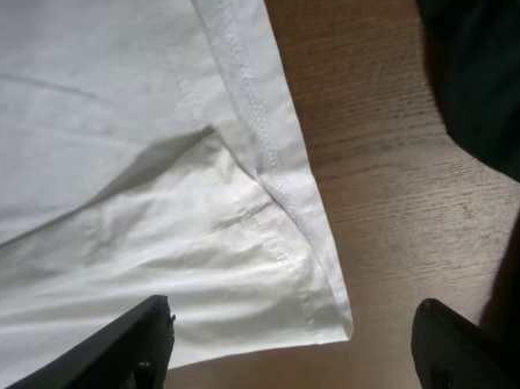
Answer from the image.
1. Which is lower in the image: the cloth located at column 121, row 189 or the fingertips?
the fingertips
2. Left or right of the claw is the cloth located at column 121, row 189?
left
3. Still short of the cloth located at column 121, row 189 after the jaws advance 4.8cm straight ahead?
yes
